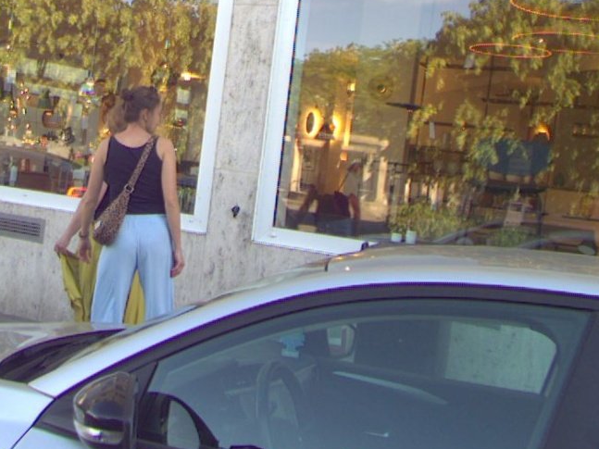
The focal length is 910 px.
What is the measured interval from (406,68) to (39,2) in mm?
7555

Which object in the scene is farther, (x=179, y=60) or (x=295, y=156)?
(x=179, y=60)

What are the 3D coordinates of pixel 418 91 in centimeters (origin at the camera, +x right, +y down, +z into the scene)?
(141, -161, 1193)

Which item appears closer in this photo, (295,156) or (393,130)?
(295,156)

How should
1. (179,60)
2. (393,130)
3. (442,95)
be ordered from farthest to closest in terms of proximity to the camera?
1. (442,95)
2. (179,60)
3. (393,130)

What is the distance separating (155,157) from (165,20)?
8.17m

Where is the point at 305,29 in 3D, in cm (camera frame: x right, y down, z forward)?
(3, -139, 684)

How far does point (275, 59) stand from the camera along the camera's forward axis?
21.2 feet

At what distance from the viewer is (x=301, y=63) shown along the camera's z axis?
6805 millimetres

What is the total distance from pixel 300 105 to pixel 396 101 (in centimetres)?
521

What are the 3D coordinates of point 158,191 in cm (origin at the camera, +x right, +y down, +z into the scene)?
(-73, -17, 473)

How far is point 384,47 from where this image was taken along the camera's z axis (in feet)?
38.6

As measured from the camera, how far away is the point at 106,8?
52.8 ft

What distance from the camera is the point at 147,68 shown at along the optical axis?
12072 mm

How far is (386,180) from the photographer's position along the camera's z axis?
11.8 m

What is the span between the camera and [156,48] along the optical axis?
1221 centimetres

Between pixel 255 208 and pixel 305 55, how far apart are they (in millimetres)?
1151

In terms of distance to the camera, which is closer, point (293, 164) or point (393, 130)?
point (293, 164)

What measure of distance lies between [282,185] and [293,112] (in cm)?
52

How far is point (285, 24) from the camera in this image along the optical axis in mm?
6479

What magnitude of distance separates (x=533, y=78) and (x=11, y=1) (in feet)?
30.1

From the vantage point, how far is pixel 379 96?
11.8 m

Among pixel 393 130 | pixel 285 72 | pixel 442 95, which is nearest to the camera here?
pixel 285 72
